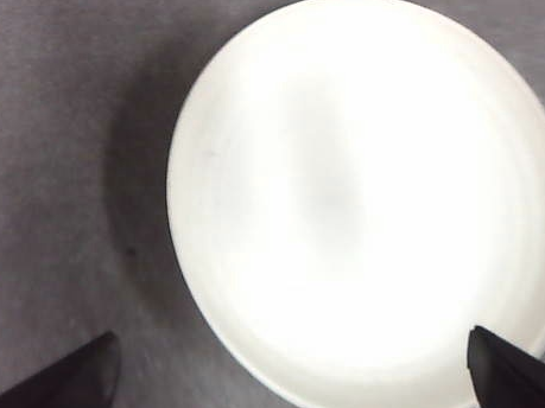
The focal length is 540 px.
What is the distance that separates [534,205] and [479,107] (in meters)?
0.060

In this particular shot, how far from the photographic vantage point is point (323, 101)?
0.280 metres

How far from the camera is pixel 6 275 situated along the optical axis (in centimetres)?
23.8

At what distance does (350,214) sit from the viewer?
0.886 ft

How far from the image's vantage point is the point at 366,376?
24.4 cm

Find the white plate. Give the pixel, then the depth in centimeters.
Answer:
(371,209), 27.3 centimeters

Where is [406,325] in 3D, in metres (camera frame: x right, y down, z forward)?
(0.065, 0.059, 0.259)

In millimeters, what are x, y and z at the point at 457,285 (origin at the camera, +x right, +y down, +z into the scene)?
(93, 41, 268)

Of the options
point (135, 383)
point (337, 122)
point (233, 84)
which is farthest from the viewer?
point (337, 122)

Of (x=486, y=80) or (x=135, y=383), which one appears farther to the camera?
(x=486, y=80)

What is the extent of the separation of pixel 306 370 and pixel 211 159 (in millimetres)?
106

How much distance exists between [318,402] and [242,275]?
6.5 centimetres

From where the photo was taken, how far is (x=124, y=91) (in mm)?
266

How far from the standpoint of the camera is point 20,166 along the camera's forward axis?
24.9 centimetres

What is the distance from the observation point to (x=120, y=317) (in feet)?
0.799

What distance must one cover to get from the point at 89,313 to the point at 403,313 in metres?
0.146

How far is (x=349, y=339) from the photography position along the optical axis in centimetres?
25.3

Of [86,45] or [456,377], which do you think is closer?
[456,377]
